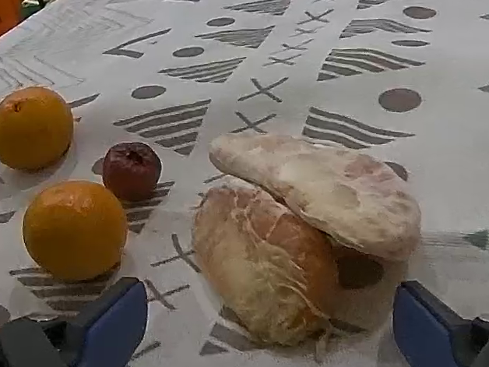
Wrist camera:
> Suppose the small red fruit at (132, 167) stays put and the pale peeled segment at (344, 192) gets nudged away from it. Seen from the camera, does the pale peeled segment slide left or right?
right
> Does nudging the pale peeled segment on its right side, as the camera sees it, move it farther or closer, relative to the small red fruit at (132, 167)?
closer
